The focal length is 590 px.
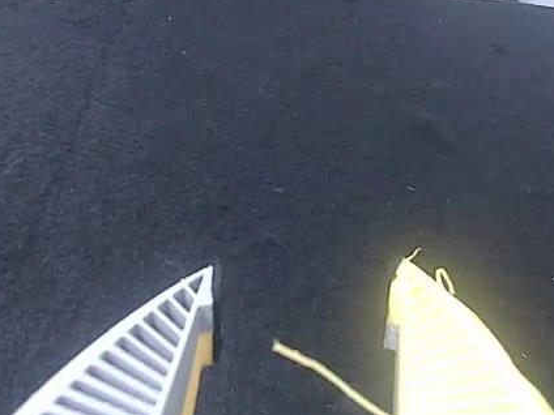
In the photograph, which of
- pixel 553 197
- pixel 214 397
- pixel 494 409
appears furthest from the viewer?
pixel 553 197

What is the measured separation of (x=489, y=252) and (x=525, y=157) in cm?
7.8

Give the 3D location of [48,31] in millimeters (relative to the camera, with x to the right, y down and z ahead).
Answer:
(-139, -107, 364)

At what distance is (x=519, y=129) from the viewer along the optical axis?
34.0 centimetres

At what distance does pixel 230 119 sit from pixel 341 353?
0.147 meters

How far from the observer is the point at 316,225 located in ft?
0.912

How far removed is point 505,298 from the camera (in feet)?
0.850

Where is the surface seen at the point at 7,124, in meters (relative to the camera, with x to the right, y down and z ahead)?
(-0.138, -0.042, 0.306)

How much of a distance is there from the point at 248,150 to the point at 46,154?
10.0 cm

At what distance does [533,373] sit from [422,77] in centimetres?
19.6

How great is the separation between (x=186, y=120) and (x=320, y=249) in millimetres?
108

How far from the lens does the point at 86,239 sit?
261mm

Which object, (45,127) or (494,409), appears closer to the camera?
(494,409)

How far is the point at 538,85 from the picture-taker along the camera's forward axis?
372mm

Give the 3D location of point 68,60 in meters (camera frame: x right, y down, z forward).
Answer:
(-0.121, -0.085, 0.347)

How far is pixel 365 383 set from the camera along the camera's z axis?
0.226 meters

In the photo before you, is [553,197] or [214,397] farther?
[553,197]

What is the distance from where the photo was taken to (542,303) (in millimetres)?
259

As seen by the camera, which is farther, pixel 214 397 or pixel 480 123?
pixel 480 123

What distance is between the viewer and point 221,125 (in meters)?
0.320

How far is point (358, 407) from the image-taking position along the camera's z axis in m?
0.220

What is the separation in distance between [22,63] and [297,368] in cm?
23.8

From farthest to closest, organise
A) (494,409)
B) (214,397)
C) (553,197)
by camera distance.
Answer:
1. (553,197)
2. (214,397)
3. (494,409)
